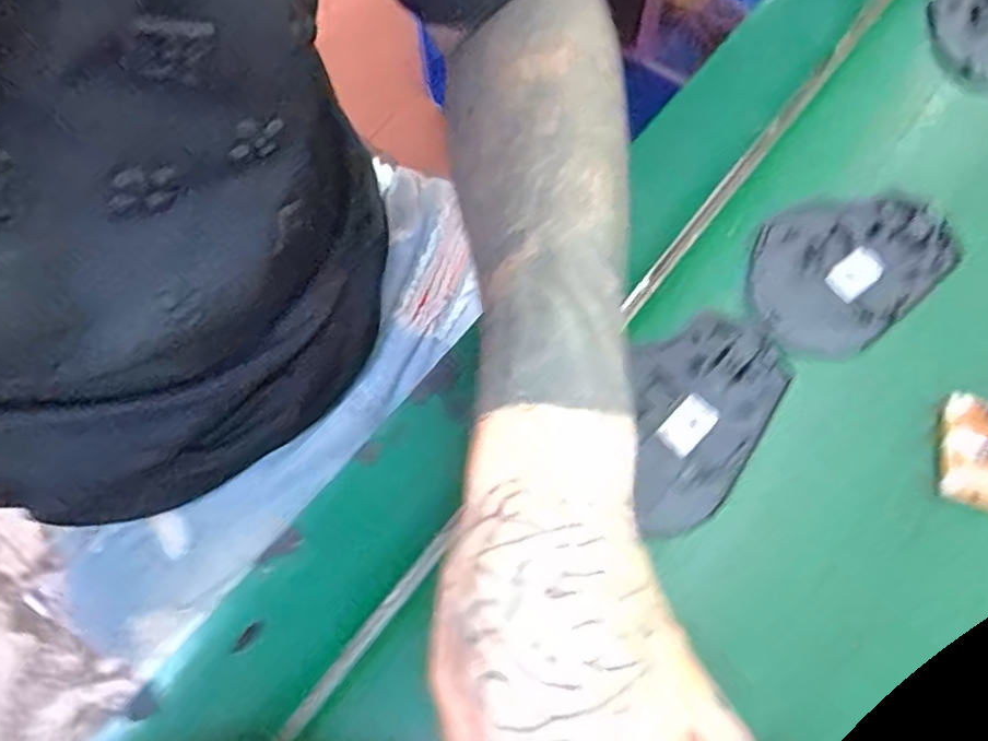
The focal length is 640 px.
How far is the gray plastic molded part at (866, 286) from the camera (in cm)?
31.5
